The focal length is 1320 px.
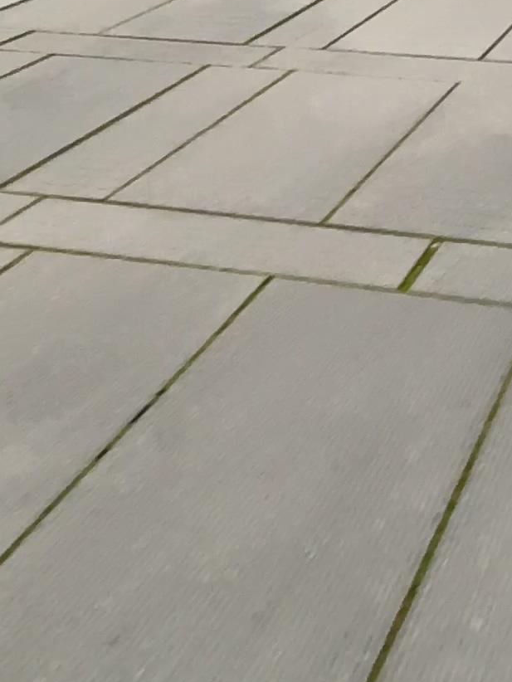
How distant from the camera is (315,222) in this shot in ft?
13.2

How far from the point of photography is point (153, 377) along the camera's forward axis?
10.4 feet

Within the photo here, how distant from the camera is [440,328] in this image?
3349 mm

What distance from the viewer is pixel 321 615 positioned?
236cm

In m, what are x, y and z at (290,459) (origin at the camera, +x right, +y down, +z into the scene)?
(0.07, 0.24, 2.81)

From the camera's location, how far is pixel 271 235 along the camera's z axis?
13.0ft

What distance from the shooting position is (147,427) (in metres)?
2.96

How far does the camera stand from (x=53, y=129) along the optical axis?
4.89 meters

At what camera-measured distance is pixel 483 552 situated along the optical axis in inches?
98.2

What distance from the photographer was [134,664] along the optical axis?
2268mm
